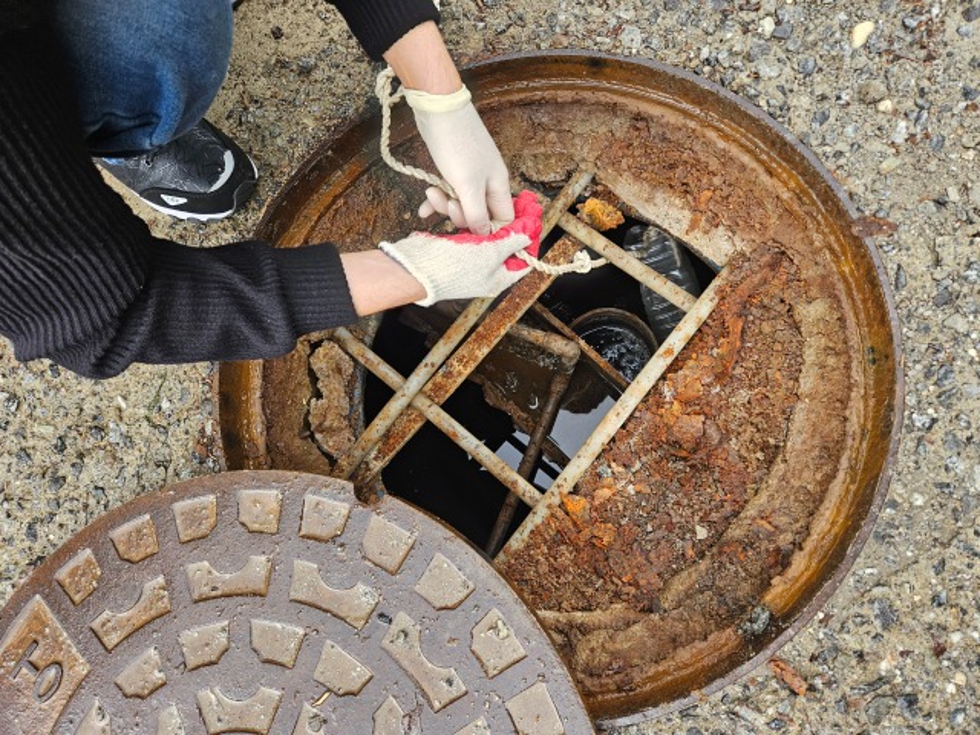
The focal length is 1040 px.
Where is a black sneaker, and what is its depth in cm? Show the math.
Position in the image: (190, 175)
Opposite edges: (100, 164), (258, 175)
Span in the image = √((258 - 100)² + (175 - 164)²) = 158 px
Real span ≈ 16.6 cm
Depth = focal length · real span / span in the image = 1040 · 16.6 / 158 = 109.3 cm
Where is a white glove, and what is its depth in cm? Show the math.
Position in the image: (470, 256)
Opposite edges: (411, 273), (539, 236)
Span in the image = √((539 - 411)² + (273 - 236)²) = 133 px
Real span ≈ 12.2 cm
Depth = focal length · real span / span in the image = 1040 · 12.2 / 133 = 95.4 cm
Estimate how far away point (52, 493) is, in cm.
111.9
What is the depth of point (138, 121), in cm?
87.1
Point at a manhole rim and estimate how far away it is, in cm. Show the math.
Position in the image: (819, 187)
Opposite edges: (548, 54), (852, 564)
Span in the image = √((852 - 548)² + (564 - 54)²) = 594 px
Real span ≈ 60.1 cm
Depth = focal length · real span / span in the image = 1040 · 60.1 / 594 = 105.2 cm
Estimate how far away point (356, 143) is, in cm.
112.0
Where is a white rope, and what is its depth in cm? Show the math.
Position in the image: (444, 186)
Opposite edges: (374, 91), (585, 271)
Span in the image = √((585 - 374)² + (271 - 91)²) = 277 px
Real span ≈ 27.2 cm
Depth = focal length · real span / span in the image = 1040 · 27.2 / 277 = 102.1 cm
